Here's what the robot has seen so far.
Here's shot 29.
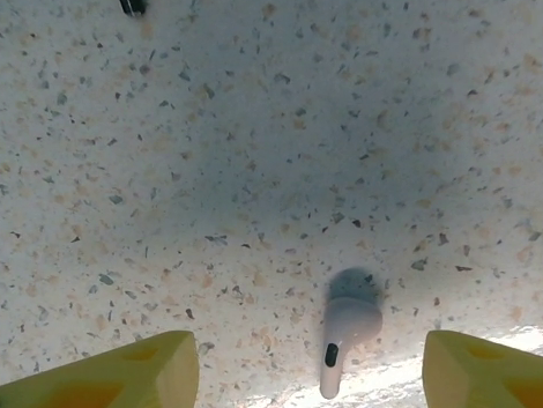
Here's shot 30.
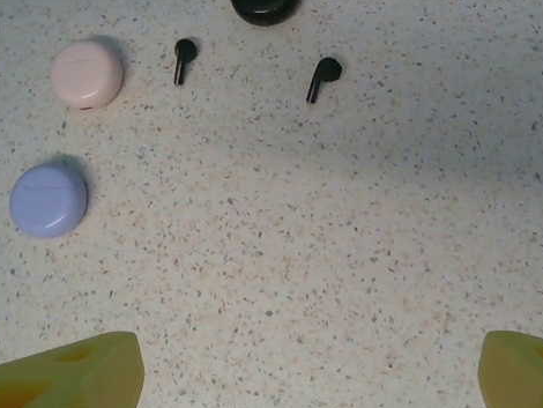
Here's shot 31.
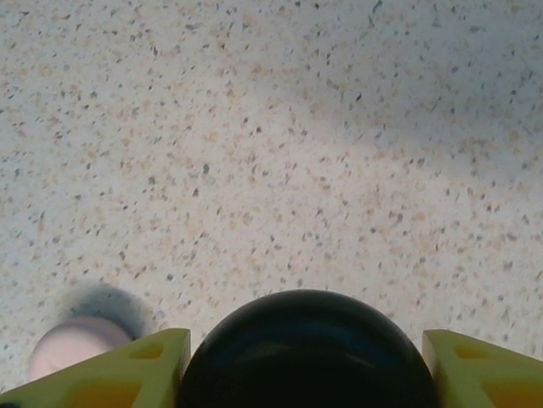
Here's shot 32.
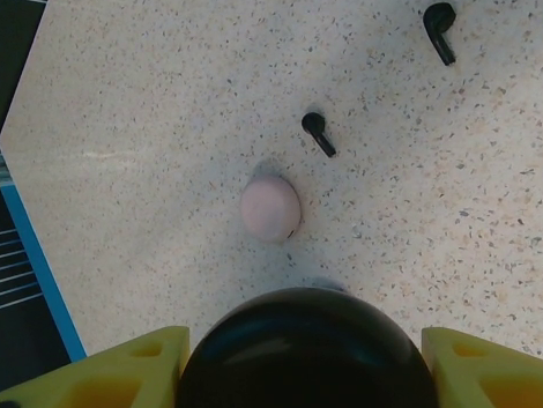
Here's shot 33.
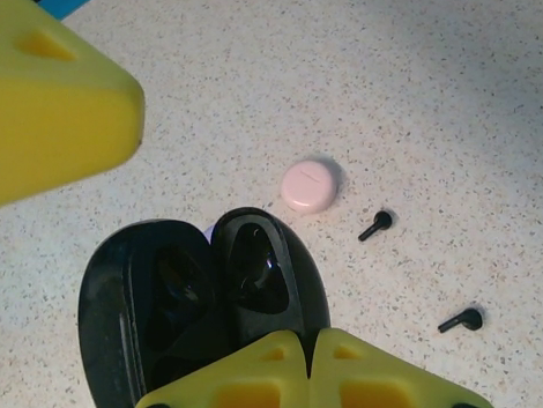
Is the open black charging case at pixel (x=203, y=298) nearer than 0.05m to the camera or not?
Nope
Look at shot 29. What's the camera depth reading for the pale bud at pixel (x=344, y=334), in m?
0.126
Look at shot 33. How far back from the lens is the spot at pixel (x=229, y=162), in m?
0.440
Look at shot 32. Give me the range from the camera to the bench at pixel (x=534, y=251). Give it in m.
0.224
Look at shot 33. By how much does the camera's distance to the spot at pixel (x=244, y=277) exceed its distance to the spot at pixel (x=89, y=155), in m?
0.027
